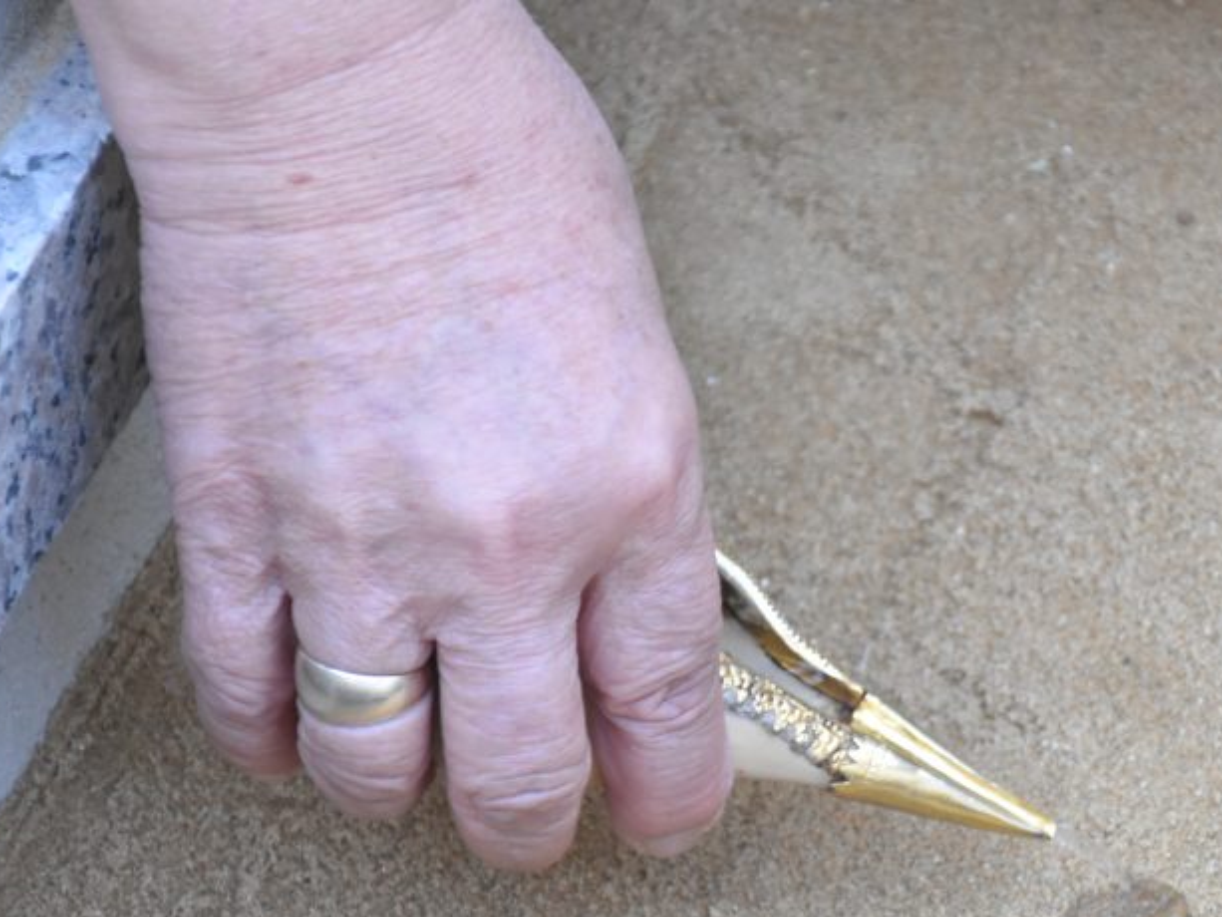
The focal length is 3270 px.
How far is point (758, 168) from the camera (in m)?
0.647
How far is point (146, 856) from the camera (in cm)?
55.4
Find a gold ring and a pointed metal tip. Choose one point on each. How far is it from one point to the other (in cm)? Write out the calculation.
Gold ring: at (355, 692), depth ≈ 49.5 cm
Pointed metal tip: at (929, 778), depth ≈ 53.7 cm
Difference across the image ≈ 8.9 cm
Depth difference = 53.7 - 49.5 = 4.2 cm
Total distance = √(difference across the image² + depth difference²) = √(8.9² + 4.2²) = 9.8 cm
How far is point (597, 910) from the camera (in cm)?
55.2
